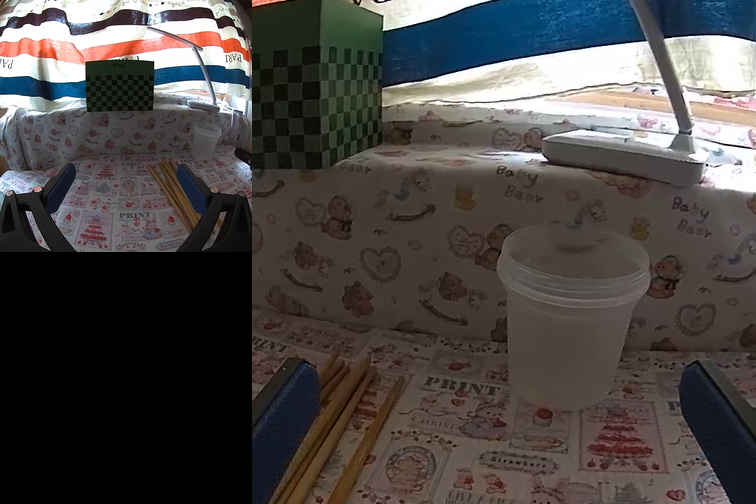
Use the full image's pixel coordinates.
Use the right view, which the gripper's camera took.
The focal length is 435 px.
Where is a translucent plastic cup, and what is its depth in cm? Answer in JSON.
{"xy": [567, 317], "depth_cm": 24.0}
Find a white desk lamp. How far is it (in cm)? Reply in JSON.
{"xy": [625, 155], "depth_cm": 30.7}
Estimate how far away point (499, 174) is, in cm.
31.3
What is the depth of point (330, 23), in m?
0.28
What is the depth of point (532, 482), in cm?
21.1
